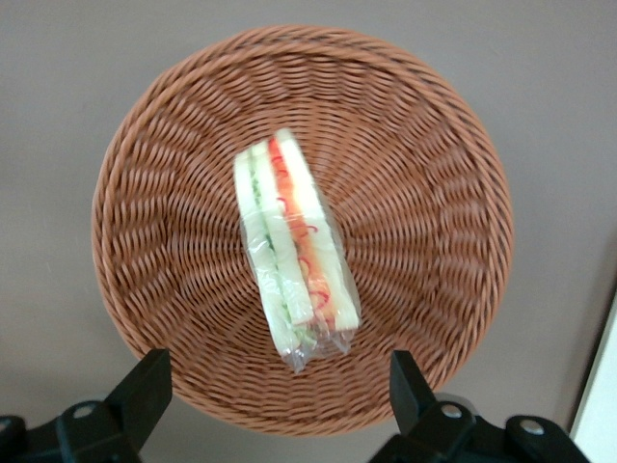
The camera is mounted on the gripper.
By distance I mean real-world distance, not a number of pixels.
What's the distance between the spot at (273,177) and the spot at (569,267)?
26.6cm
How far does the spot at (569,267) lie from the point of view of this shot?
31.7cm
is the camera less than 20cm away from the spot at (551,297)
no
In this picture, how far from the camera is the spot at (355,237)?
29.8cm
